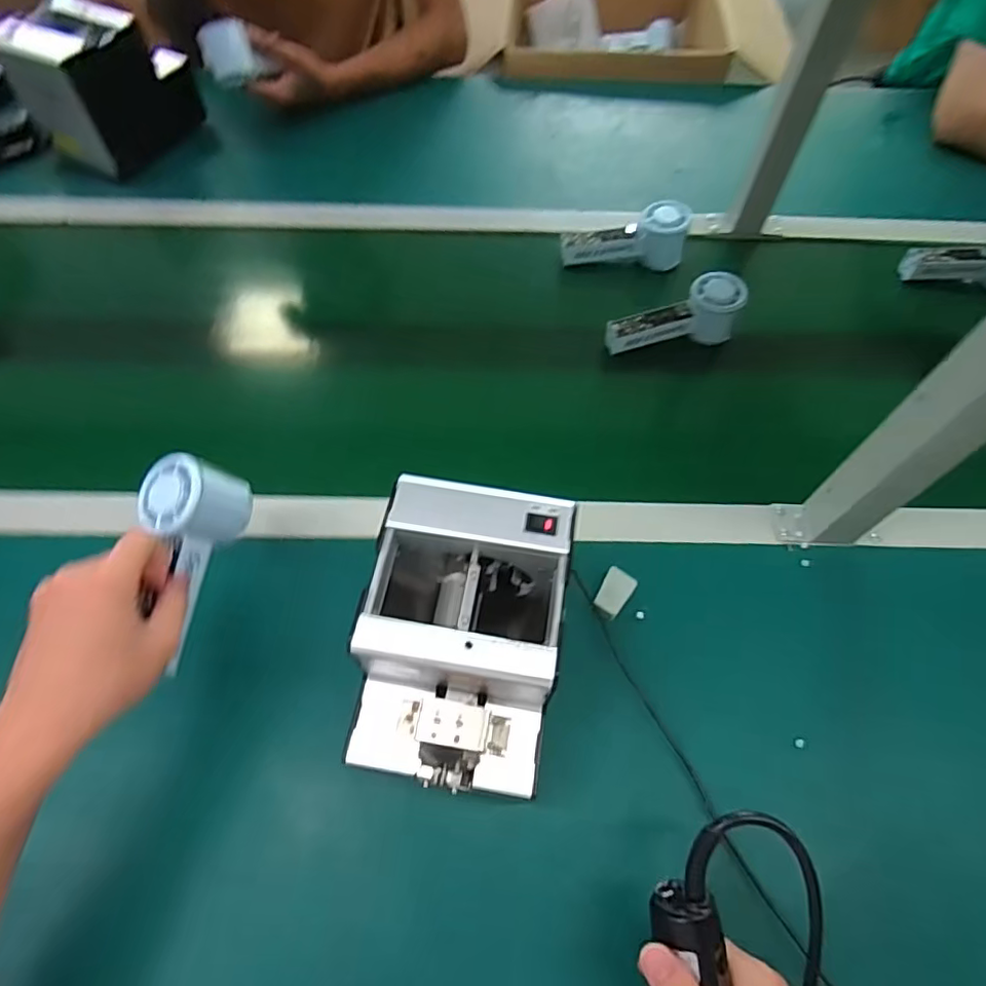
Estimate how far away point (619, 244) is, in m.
0.699
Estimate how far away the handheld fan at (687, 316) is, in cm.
65.4
